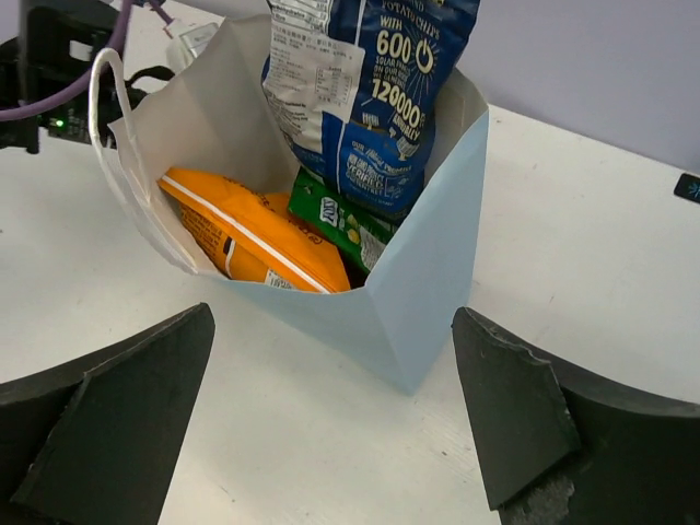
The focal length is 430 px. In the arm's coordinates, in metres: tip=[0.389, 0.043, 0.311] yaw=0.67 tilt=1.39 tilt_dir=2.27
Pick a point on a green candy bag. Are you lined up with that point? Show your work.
Green candy bag: pixel (361, 235)
Spot straight below the gripper: (389, 433)
Gap right in the image ~ -0.007 m
Gap up in the image ~ 0.124 m
Image right, in the arm's axes = (cos(yaw), sin(yaw)) = (cos(0.67), sin(0.67)) = (0.784, 0.621)
Image up, in the arm's axes = (-sin(yaw), cos(yaw)) = (-0.621, 0.784)
Move = gap right * image right + gap up * image up = -0.007 * (0.784, 0.621) + 0.124 * (-0.621, 0.784) = (-0.082, 0.093) m
Goal = tip + move = (0.389, 0.043) + (-0.082, 0.093) = (0.307, 0.136) m
Distance to move = sqrt((-0.082)**2 + 0.093**2) = 0.124 m
Lined up (within 0.02 m)? 0.124 >= 0.02, so no
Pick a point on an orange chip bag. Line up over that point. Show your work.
Orange chip bag: pixel (268, 241)
Spot straight below the gripper: (389, 433)
Gap right in the image ~ -0.055 m
Gap up in the image ~ 0.082 m
Image right, in the arm's axes = (cos(yaw), sin(yaw)) = (cos(0.67), sin(0.67)) = (0.784, 0.621)
Image up, in the arm's axes = (-sin(yaw), cos(yaw)) = (-0.621, 0.784)
Move = gap right * image right + gap up * image up = -0.055 * (0.784, 0.621) + 0.082 * (-0.621, 0.784) = (-0.094, 0.030) m
Goal = tip + move = (0.389, 0.043) + (-0.094, 0.030) = (0.295, 0.073) m
Distance to move = sqrt((-0.094)**2 + 0.030**2) = 0.099 m
Lined up to begin with (within 0.02 m)? 0.099 >= 0.02, so no
